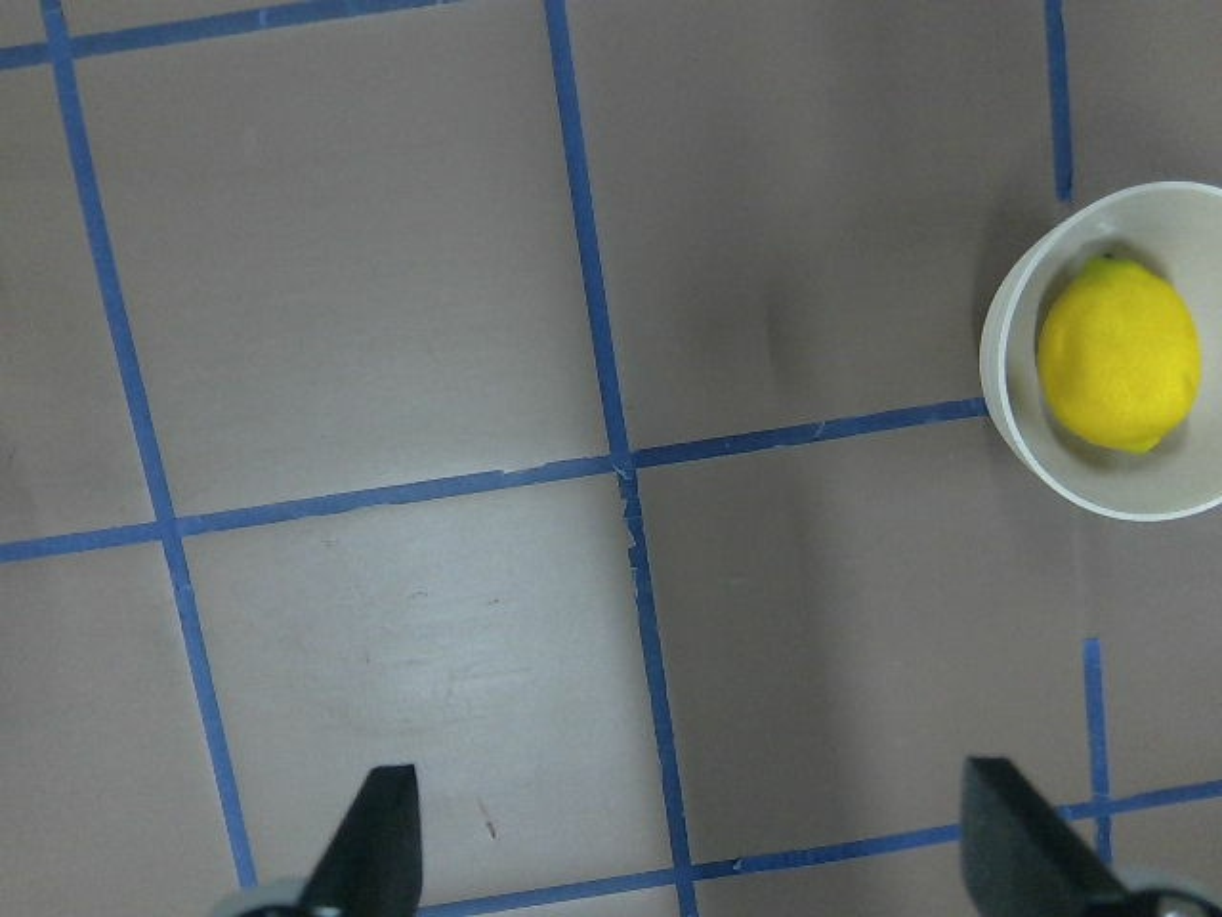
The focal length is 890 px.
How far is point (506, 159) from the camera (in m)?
0.44
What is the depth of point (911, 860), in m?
0.51
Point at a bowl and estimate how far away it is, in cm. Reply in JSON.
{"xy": [1165, 224], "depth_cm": 41.6}
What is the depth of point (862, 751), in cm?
49.4
